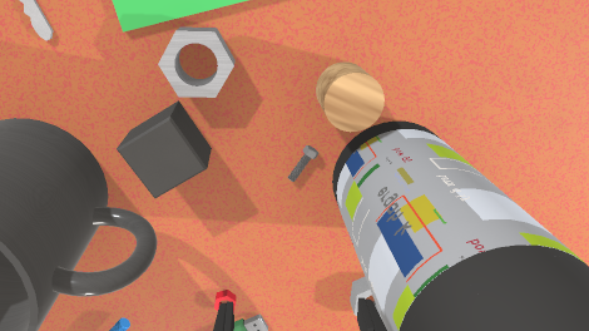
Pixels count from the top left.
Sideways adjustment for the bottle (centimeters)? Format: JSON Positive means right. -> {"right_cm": 4.8}
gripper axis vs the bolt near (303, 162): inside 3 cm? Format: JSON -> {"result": true}
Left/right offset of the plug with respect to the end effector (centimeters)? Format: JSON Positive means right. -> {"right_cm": -2.1}
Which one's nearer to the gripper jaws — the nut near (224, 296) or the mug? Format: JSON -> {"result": "mug"}
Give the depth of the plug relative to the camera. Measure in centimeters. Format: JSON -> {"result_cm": 30.4}
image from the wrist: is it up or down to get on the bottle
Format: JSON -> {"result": "up"}
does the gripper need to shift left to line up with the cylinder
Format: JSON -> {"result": false}
